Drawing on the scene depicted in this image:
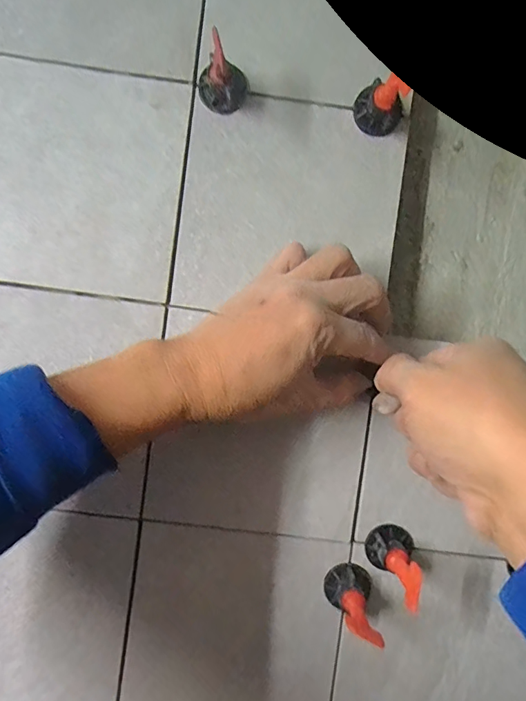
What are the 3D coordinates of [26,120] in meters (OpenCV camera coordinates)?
(-0.164, -0.160, 0.316)

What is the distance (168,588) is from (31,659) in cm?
10.6

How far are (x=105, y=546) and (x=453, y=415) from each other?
0.26 m

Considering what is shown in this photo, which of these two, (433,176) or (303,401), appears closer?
(303,401)

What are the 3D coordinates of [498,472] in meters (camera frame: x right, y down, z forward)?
(0.089, 0.046, 0.172)

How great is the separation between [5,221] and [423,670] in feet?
1.43

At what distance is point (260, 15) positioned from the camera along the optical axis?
0.31 metres

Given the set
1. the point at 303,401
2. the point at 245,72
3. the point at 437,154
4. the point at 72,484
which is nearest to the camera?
the point at 72,484

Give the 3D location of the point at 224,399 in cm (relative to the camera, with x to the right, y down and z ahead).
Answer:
(-2.1, 2.7, 24.8)

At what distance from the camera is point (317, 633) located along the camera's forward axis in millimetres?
326

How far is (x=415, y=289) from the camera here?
1.130 feet

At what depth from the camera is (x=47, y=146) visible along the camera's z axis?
31.7 cm

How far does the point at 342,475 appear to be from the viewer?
1.064ft

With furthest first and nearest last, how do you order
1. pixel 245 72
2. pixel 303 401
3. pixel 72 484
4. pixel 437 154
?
1. pixel 437 154
2. pixel 245 72
3. pixel 303 401
4. pixel 72 484

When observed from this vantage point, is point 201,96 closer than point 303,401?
No

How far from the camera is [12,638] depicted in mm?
318

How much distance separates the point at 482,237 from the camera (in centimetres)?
34.4

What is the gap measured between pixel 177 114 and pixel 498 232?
25.0 cm

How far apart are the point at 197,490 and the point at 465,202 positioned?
0.957 ft

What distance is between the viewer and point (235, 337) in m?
0.26

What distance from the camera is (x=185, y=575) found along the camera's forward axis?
0.33 metres

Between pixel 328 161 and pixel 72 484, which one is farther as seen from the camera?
pixel 328 161

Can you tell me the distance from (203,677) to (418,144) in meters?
0.42
